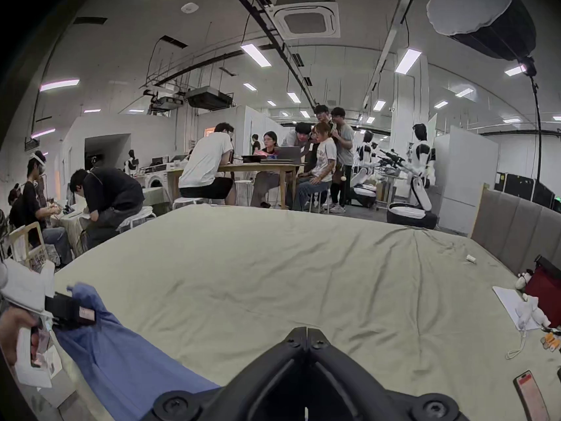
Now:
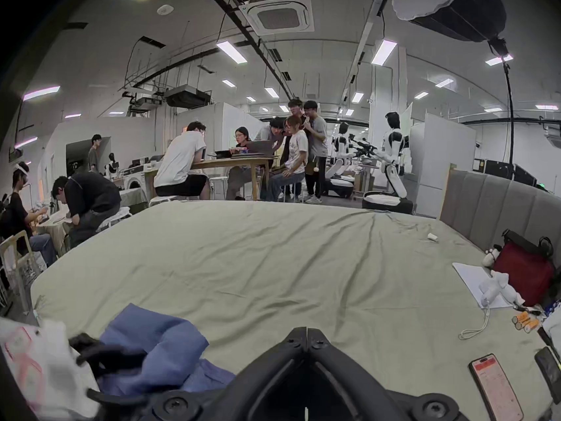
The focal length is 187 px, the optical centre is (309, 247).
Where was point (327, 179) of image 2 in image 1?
[351, 188]
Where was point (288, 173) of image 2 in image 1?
[316, 181]
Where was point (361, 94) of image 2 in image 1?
[383, 102]
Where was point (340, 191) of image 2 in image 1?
[363, 200]
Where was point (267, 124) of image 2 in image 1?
[293, 129]
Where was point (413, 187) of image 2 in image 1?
[437, 200]
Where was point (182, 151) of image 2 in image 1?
[209, 153]
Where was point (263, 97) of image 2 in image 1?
[284, 101]
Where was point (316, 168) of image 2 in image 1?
[343, 177]
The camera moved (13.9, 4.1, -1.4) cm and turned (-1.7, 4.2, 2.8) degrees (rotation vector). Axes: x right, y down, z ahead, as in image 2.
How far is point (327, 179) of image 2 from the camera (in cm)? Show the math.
Same point in image 1: (351, 188)
Lens distortion: small
Without the rotation = (351, 188) rotated by (1.7, -4.2, -2.8) degrees = (334, 181)
Parallax in x = 334 - 327 = 7 px, too small to triangulate
Depth ≈ 357.4 cm
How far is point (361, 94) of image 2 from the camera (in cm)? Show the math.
Same point in image 1: (383, 102)
Lens distortion: too large to triangulate
Depth ≈ 491.1 cm
